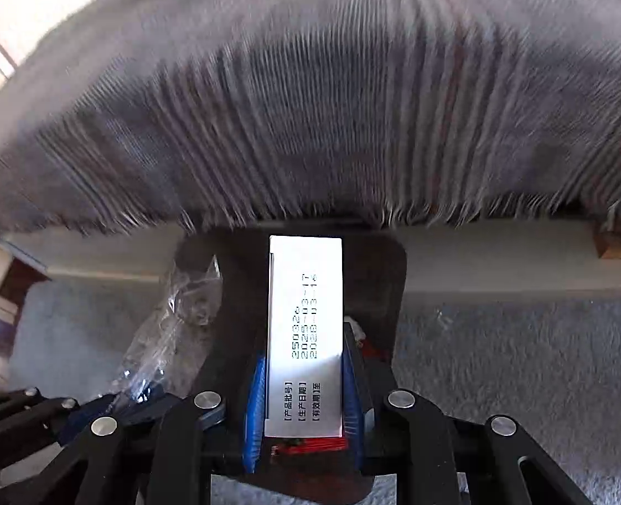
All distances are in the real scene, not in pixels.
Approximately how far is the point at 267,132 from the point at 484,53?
113mm

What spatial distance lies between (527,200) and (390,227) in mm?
101

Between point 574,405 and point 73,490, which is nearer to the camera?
point 73,490

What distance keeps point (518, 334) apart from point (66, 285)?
2.758 feet

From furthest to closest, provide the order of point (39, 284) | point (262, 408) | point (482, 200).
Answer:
point (39, 284), point (482, 200), point (262, 408)

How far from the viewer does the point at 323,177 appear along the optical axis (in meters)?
0.201

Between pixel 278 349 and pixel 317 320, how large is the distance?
0.59 inches

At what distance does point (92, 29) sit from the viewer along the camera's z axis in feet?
0.812

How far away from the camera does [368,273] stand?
239 millimetres

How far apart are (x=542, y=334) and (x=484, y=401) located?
0.125 metres

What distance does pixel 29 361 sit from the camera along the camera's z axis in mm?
539

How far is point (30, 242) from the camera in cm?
51.8

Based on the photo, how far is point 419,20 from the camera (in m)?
0.108

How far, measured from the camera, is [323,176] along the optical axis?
19.9cm

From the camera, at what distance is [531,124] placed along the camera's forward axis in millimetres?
137

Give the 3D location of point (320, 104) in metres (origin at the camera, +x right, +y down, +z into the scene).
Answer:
(0.005, -0.070, 0.150)

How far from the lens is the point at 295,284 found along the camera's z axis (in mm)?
108

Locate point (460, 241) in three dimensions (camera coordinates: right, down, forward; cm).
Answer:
(18.1, -1.4, 38.4)

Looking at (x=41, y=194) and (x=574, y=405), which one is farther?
(x=574, y=405)

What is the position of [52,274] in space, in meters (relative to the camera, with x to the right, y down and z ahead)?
(-0.577, 0.049, 0.604)

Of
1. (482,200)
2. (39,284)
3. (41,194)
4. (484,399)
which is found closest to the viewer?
(482,200)

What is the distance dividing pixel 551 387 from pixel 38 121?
608mm

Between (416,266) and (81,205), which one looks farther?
(416,266)
